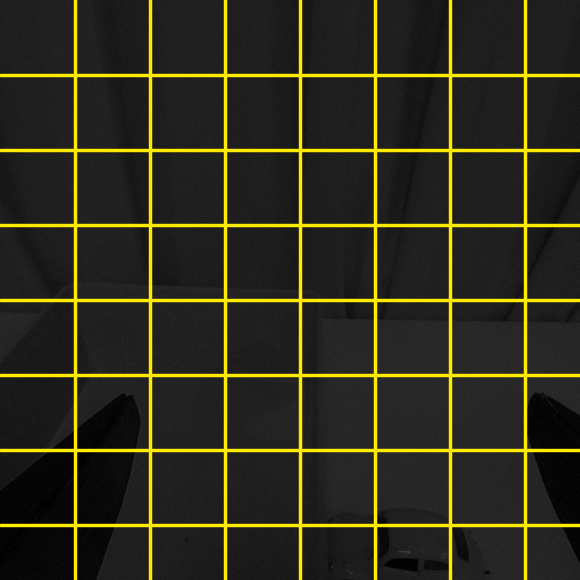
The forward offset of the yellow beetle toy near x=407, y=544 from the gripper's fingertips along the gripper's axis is eleven centimetres.
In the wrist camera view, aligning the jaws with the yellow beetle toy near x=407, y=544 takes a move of seven centimetres to the right and twenty-two centimetres down.
